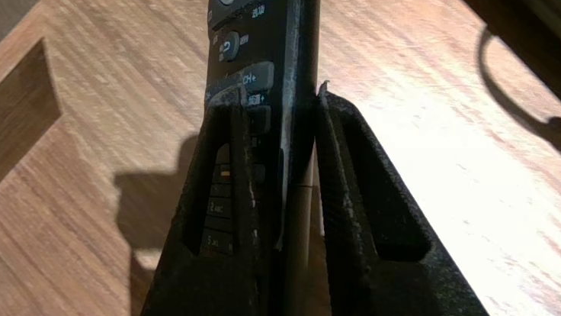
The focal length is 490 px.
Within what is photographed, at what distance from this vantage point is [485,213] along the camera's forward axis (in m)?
0.151

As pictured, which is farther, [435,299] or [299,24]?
[299,24]

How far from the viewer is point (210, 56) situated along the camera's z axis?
0.150m

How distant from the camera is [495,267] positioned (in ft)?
0.488

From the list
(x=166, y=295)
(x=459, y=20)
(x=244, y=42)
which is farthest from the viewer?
(x=459, y=20)

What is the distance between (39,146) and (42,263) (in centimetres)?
6.4

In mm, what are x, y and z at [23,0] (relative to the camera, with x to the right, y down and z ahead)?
(-445, -271, 787)

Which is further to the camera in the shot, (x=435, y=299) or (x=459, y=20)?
(x=459, y=20)

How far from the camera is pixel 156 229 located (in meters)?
0.156

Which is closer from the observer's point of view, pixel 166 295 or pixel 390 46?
pixel 166 295

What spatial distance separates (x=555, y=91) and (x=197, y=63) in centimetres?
11.0

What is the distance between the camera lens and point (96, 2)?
16.5 centimetres

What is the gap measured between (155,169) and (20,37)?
0.357ft

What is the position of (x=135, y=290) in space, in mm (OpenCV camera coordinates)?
(-76, 69, 254)

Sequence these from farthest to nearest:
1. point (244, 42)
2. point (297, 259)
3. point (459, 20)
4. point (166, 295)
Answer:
point (459, 20) > point (244, 42) > point (297, 259) > point (166, 295)

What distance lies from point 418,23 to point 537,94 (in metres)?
0.041

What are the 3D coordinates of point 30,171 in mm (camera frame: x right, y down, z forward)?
(-141, 8, 264)

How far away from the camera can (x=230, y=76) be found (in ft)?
0.448

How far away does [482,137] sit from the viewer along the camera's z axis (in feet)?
0.505

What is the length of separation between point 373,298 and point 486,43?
0.111 metres

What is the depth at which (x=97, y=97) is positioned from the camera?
0.162 m

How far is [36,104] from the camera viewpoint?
0.242 meters
